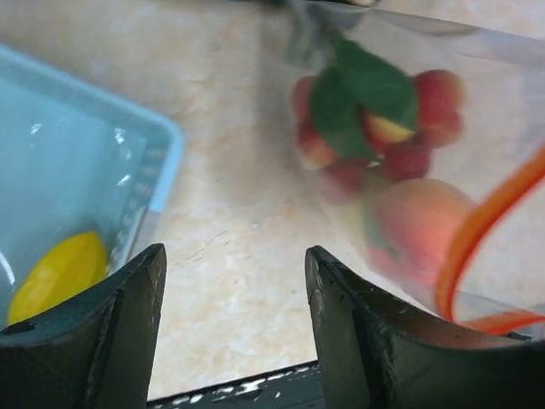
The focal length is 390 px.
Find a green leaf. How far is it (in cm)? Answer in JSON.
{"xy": [378, 85], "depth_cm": 24.9}
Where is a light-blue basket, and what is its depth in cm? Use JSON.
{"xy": [32, 158], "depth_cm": 31.4}
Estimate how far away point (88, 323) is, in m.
0.078
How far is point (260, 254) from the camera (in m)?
0.403
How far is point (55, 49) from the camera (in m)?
0.314
